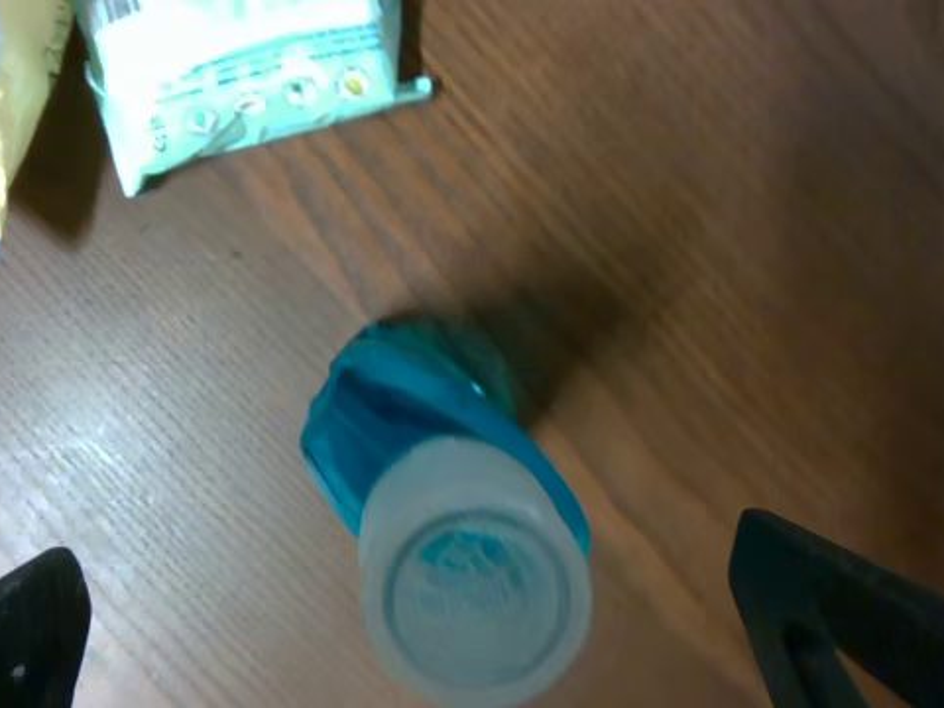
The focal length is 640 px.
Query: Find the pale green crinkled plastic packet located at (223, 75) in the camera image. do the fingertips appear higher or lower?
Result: lower
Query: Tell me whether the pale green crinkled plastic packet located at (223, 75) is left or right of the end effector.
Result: left
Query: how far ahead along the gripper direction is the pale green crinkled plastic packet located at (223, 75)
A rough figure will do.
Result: 169 millimeters
